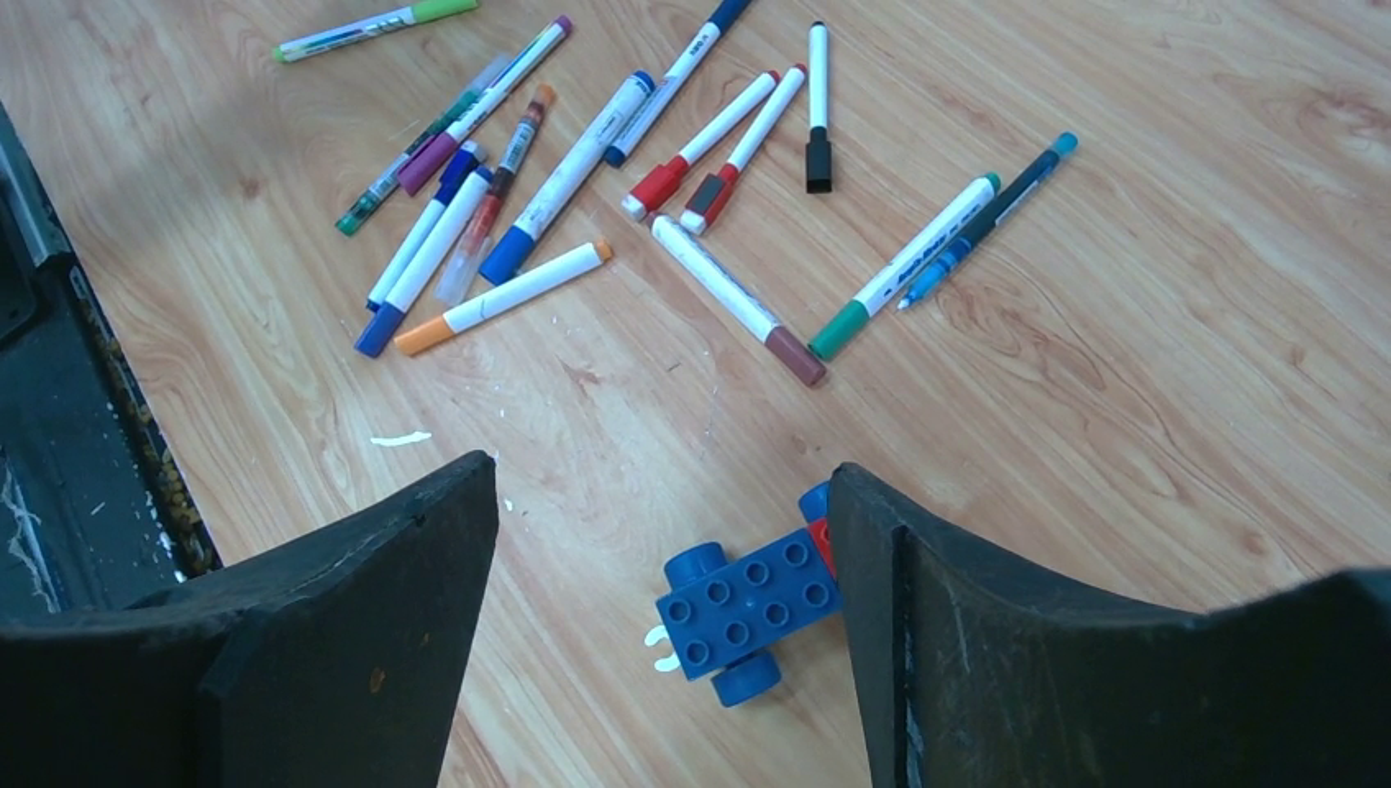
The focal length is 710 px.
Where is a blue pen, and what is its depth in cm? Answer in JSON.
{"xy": [1016, 192], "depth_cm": 33.0}
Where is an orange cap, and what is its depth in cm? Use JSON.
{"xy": [427, 335], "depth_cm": 36.6}
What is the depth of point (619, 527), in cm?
32.5
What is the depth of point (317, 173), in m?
0.43
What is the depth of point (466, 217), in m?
0.39
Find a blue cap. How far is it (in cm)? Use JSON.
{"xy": [514, 247], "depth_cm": 36.8}
